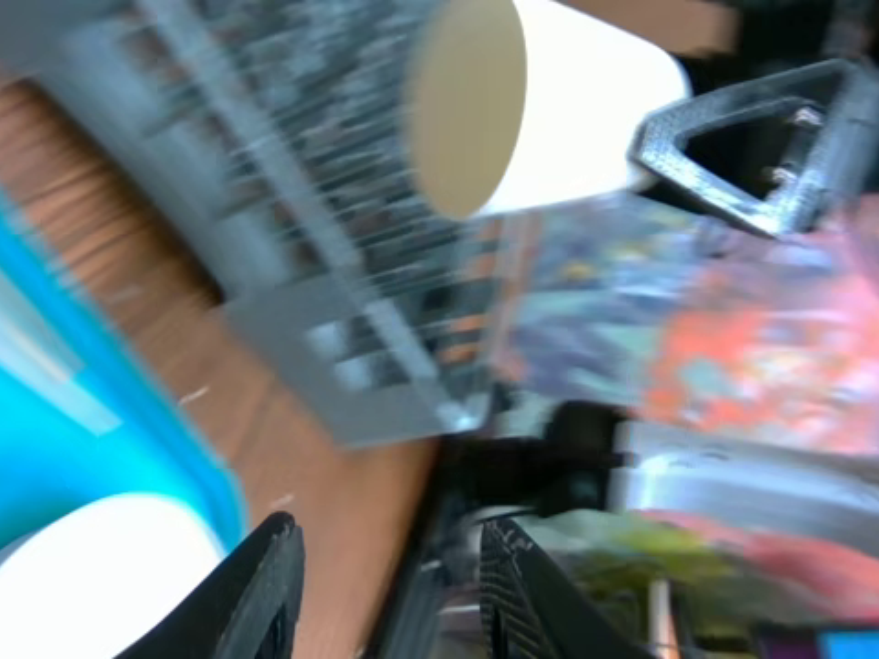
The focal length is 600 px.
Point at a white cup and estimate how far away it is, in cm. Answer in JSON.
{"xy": [535, 83], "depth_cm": 17.4}
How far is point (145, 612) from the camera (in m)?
0.28
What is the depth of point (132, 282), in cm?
31.9
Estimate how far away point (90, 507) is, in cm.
23.3
